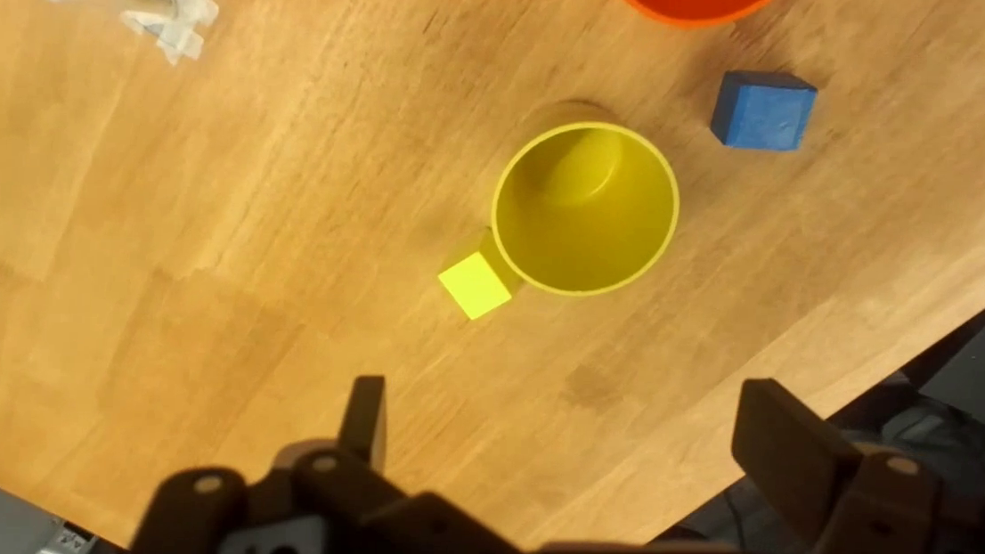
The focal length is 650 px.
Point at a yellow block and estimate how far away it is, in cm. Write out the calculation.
Position in the image: (479, 279)
Edge pixels: (464, 254), (502, 303)
Size in pixels = sqrt((502 - 464)**2 + (303 - 254)**2) = 62 px
True size ~ 3.5 cm
Depth = focal length * true size / size in pixels = 650 * 3.5 / 62 = 36.7 cm
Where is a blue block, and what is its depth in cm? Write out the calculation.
Position in the image: (764, 105)
Edge pixels: (718, 98), (806, 123)
Size in pixels = sqrt((806 - 718)**2 + (123 - 98)**2) = 91 px
True size ~ 4.0 cm
Depth = focal length * true size / size in pixels = 650 * 4.0 / 91 = 28.6 cm
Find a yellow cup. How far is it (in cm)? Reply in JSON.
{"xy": [586, 197], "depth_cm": 34.8}
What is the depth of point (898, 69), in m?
0.309
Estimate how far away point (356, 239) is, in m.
0.384
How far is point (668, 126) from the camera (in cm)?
33.3
